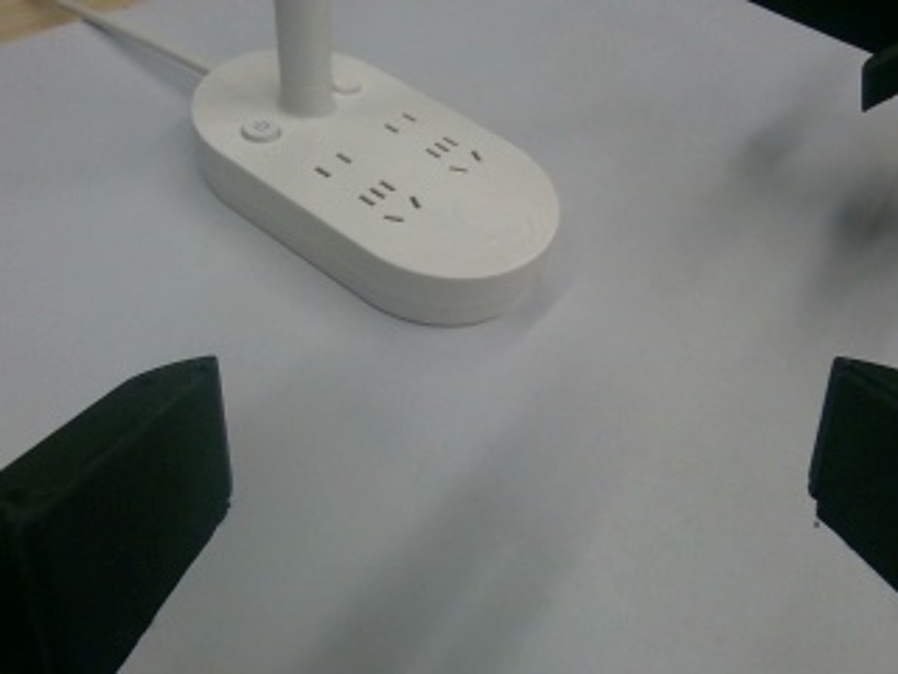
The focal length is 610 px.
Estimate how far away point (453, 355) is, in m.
0.24
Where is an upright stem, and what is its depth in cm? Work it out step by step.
Location: (304, 49)
Opposite edges: (279, 58), (332, 58)
Size in the image = 332 - 279 = 53 px
Real size ≈ 2.2 cm
Distance = focal length × real size / size in the image = 610 × 2.2 / 53 = 25.3 cm
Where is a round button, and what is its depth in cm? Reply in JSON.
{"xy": [259, 130], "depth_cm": 25.6}
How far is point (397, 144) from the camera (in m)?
0.27
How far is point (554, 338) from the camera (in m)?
0.26
